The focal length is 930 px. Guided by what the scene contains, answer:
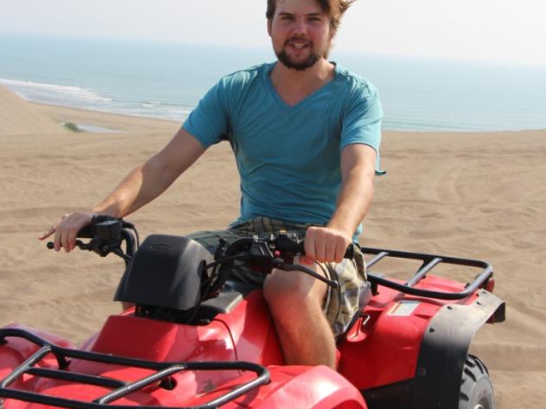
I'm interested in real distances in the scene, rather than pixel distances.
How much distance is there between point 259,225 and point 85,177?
7957mm

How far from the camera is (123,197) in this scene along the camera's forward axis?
11.8ft

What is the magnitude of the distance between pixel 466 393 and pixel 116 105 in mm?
48509

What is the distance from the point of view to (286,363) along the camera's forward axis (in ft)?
10.2

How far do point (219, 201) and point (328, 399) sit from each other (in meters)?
7.63

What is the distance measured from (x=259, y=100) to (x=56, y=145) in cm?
1054

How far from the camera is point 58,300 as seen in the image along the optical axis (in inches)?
262

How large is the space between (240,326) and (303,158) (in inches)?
38.0

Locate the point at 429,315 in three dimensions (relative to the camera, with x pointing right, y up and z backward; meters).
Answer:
(0.60, -0.43, -3.59)

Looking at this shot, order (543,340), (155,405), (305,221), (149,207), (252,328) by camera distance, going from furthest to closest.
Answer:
(149,207) → (543,340) → (305,221) → (252,328) → (155,405)

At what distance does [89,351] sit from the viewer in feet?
9.23

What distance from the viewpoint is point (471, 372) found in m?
3.56

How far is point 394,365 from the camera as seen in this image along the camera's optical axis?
343 centimetres

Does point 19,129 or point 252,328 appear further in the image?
point 19,129

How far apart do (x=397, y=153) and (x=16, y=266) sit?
7413 mm

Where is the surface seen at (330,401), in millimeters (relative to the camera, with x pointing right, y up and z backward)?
(160, -550, -2604)

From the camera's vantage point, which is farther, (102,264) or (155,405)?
(102,264)

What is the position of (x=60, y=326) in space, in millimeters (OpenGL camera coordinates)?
(-1404, -804, -6142)

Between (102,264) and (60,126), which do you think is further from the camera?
(60,126)

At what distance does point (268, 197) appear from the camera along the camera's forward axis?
3739mm

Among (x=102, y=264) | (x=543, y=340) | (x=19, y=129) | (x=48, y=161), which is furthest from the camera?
(x=19, y=129)

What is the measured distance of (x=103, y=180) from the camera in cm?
1124

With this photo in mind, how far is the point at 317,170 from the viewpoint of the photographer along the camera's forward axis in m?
3.68
